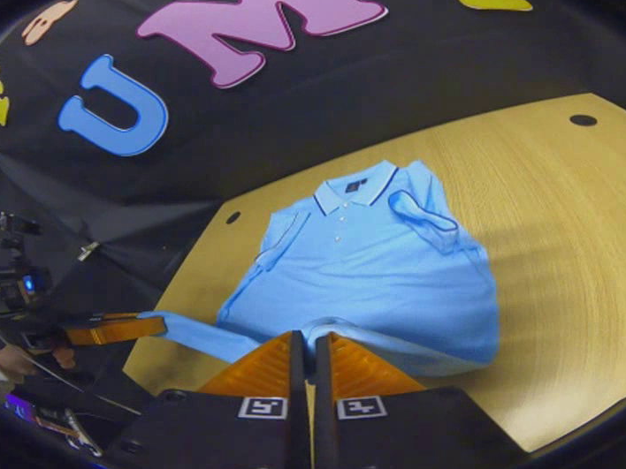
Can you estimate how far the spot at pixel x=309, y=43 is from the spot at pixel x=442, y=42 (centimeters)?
25 centimeters
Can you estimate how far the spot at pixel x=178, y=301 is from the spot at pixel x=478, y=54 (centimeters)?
91 centimeters
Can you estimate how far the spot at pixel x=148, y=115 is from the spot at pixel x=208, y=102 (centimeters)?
16 centimeters
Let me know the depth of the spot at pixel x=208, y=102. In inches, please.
20 inches
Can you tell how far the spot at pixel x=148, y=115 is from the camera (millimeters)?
523 millimeters
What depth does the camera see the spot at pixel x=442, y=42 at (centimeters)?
36 centimeters
